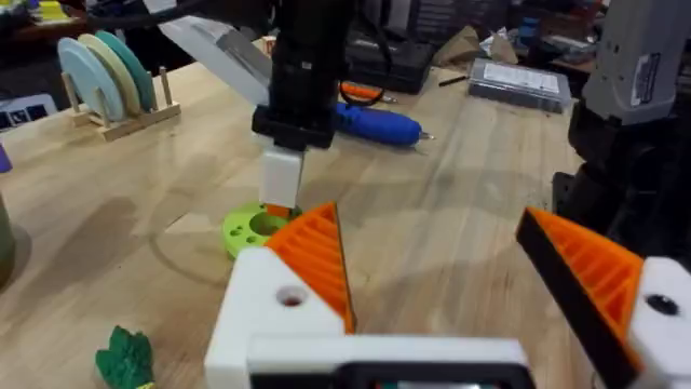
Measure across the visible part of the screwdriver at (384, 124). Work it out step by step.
Physical size ~ 4.5 cm
Edge pixels: (381, 142), (387, 112)
Apparent size = sqrt((387 - 381)**2 + (142 - 112)**2) = 31 px
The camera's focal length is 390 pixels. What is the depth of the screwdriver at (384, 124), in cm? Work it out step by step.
Distance from the camera = focal length * physical size / apparent size = 390 * 4.5 / 31 = 56.6 cm
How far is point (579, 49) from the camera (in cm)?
137.8
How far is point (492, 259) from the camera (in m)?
0.417
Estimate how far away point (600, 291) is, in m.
0.150
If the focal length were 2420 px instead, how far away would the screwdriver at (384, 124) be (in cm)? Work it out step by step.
Distance from the camera = focal length * physical size / apparent size = 2420 * 4.5 / 31 = 351.3 cm
